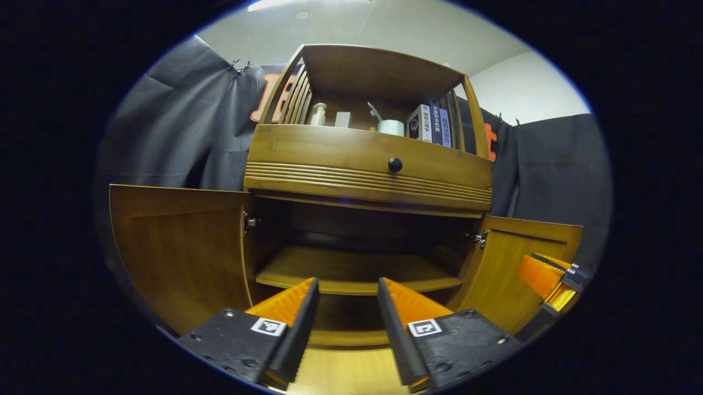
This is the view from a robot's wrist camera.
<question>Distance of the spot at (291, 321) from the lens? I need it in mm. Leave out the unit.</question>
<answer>64</answer>
